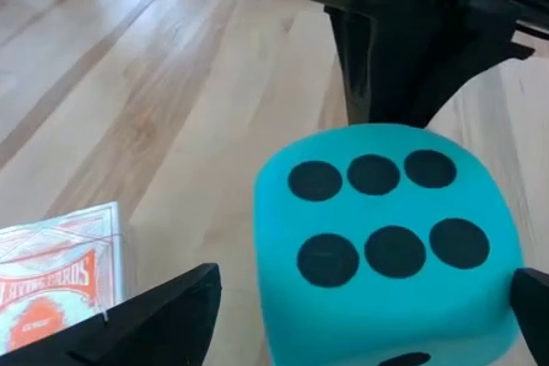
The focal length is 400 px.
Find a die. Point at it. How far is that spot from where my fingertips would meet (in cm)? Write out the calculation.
Where the fingertips would meet: at (370, 282), depth ≈ 10.9 cm
Die: at (388, 253), depth ≈ 11.0 cm
Ahead = object depth - fingertip depth = 11.0 - 10.9 = 0.1 cm
Right of the fingertips ≈ 0.5 cm
Down from the fingertips ≈ -0.8 cm
Total distance = √(ahead² + right² + down²) = √(0.1² + 0.5² + (-0.8)²) = 0.9 cm
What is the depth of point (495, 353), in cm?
12.6
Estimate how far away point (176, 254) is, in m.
0.204
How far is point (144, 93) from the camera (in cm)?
28.4
